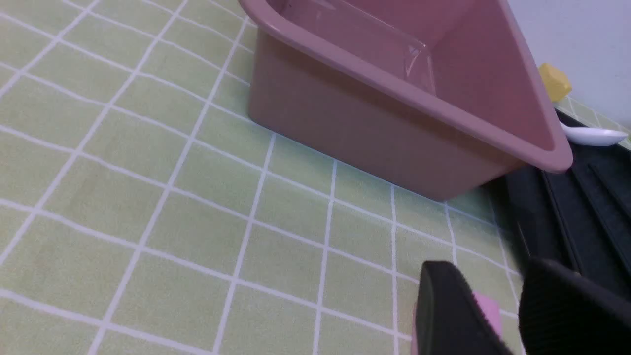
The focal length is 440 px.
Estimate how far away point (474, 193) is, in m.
0.368
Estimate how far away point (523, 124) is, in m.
0.316
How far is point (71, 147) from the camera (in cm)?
22.8
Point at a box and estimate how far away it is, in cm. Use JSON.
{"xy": [370, 123], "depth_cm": 28.1}
